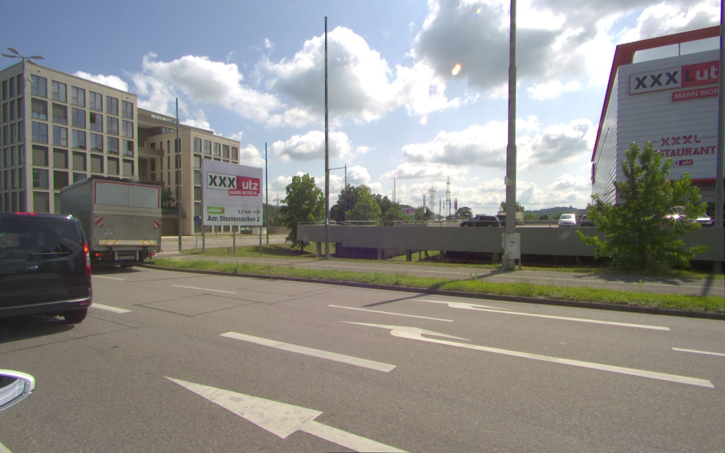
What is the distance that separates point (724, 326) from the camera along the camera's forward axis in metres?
6.38

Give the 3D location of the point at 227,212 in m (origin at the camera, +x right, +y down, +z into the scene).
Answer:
(-9.44, -1.42, 25.81)

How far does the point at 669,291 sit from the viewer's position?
897 centimetres

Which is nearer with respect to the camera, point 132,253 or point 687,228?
point 687,228

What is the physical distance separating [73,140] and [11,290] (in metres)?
74.0

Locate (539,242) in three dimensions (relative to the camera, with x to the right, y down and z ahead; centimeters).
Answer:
(853, 43, 1789)

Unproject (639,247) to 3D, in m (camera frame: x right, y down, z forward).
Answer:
(9.63, 0.45, 12.93)

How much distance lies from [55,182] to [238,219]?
54043mm

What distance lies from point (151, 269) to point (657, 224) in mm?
19835

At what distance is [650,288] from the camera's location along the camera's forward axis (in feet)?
30.7

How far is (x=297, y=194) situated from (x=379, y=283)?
32.2 m

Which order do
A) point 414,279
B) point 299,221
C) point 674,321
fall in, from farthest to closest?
point 299,221
point 414,279
point 674,321

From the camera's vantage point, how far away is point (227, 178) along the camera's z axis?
25.7m

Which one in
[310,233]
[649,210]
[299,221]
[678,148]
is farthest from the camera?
[678,148]

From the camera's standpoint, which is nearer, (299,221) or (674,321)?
(674,321)

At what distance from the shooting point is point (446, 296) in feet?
31.1

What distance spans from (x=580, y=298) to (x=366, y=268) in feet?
25.9

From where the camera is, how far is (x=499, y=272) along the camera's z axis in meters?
12.6

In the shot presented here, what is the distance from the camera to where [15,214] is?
198 feet

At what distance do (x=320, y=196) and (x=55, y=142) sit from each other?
51.0 meters

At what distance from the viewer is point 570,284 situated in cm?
1000

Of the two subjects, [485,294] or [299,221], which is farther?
[299,221]

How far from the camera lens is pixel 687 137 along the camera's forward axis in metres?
55.3
